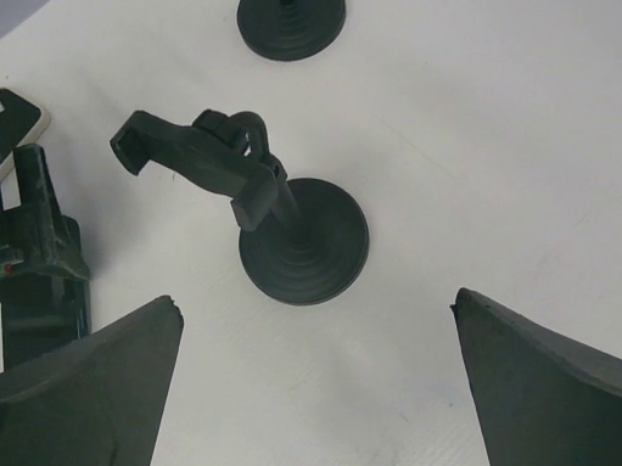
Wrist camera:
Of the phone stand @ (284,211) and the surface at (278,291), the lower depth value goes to the phone stand @ (284,211).
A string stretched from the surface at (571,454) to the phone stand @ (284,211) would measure 27 cm.
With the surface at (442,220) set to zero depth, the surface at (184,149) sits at -19 cm.
